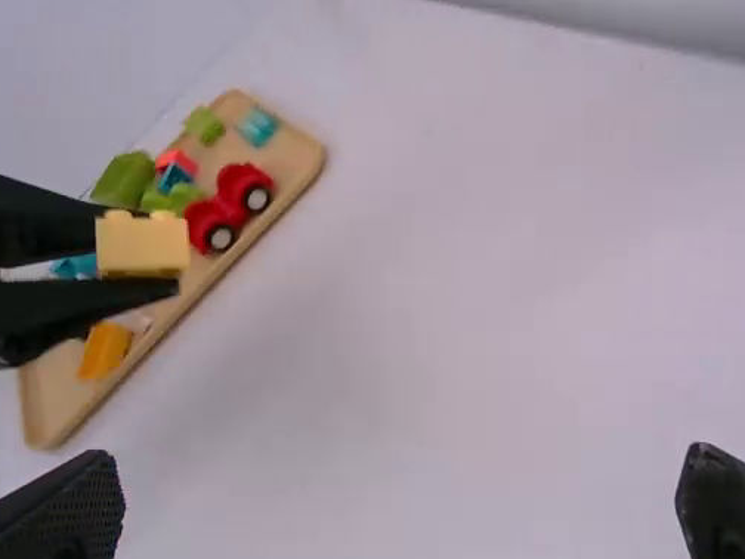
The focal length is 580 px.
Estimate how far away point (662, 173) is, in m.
0.35
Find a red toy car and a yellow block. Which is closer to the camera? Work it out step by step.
Red toy car: at (216, 219), depth ≈ 51.7 cm
Yellow block: at (133, 246), depth ≈ 21.3 cm
Depths: 21.3 < 51.7
Answer: yellow block
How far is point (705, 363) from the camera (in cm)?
27.7
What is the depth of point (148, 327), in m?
0.53
